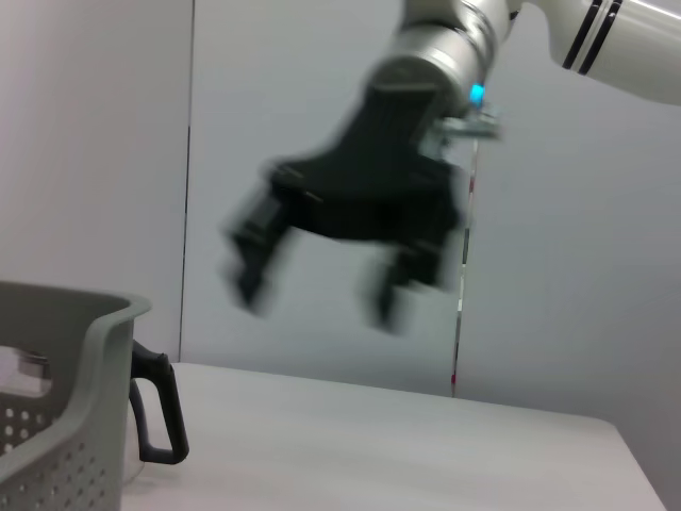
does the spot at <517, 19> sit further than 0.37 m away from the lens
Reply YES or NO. YES
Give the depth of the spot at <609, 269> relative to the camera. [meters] Approx. 0.845 m
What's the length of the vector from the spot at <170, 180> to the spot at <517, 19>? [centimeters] Approx. 49.4 cm
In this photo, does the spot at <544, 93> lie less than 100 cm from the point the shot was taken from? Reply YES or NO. YES
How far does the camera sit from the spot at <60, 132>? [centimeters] Approx. 64.0 cm
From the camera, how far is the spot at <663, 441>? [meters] Approx. 0.857 m
